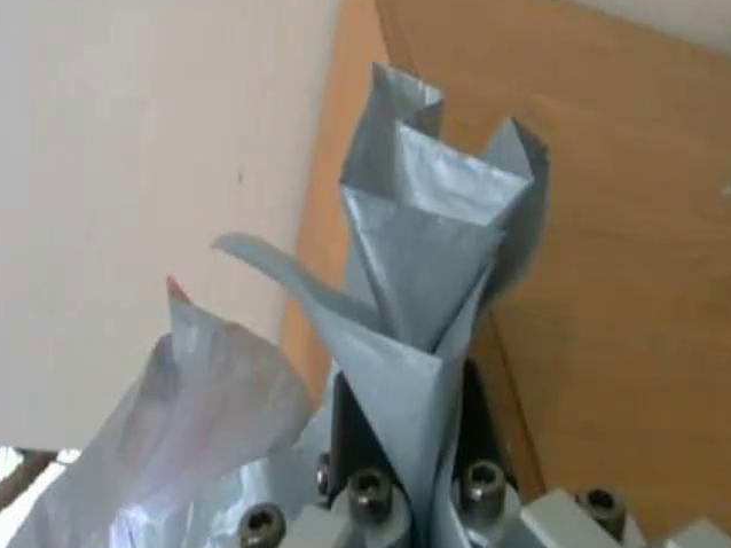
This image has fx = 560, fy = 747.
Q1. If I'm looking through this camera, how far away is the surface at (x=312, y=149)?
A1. 41.3 centimetres

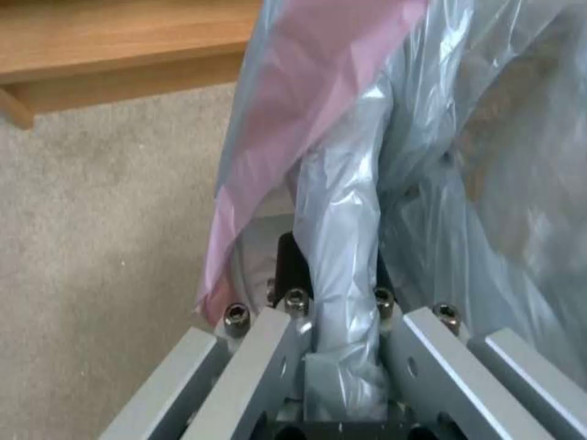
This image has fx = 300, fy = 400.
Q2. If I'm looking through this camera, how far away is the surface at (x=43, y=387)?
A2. 30.0 centimetres

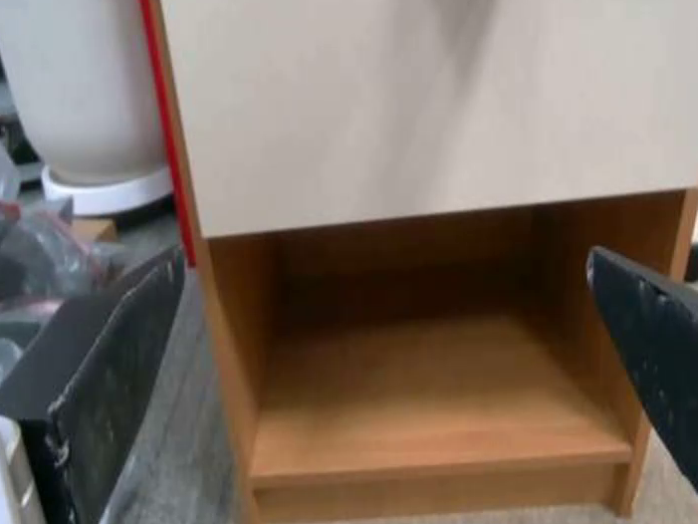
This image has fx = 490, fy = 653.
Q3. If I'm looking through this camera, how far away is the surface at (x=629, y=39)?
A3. 30.8 centimetres

